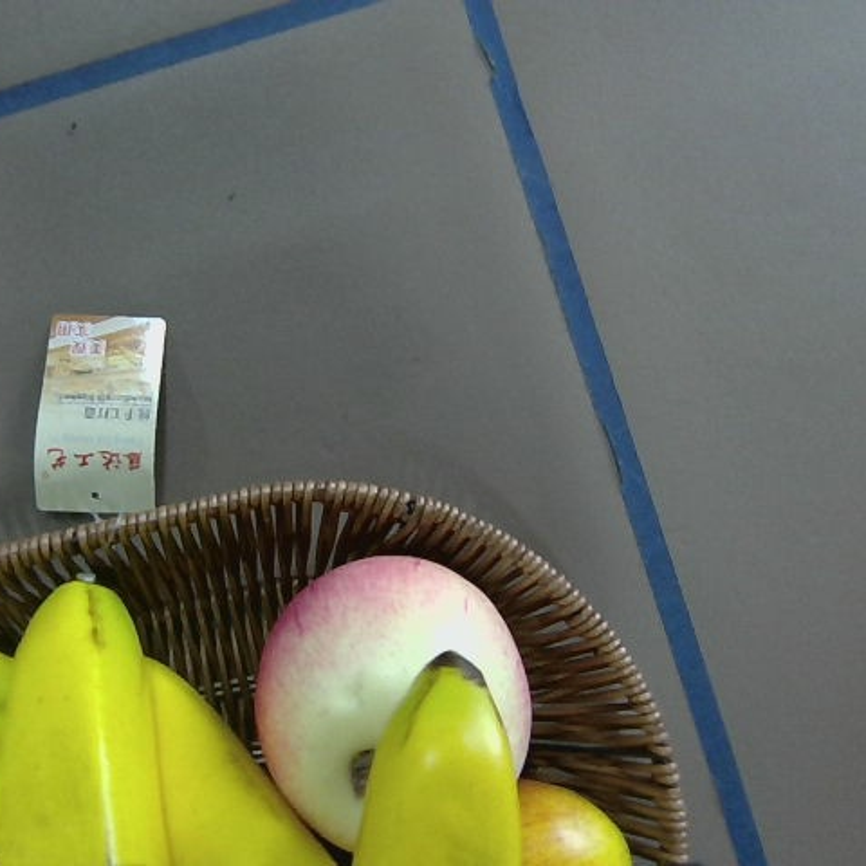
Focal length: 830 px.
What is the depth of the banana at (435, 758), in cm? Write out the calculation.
Actual span ≈ 3.3 cm
Endpoints: (374, 758), (513, 758)
Span in pixels = 513 - 374 = 139 px
Depth = focal length × actual span / span in pixels = 830 × 3.3 / 139 = 19.7 cm
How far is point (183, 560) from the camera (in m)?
0.28
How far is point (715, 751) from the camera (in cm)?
29.9
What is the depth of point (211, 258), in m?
0.31
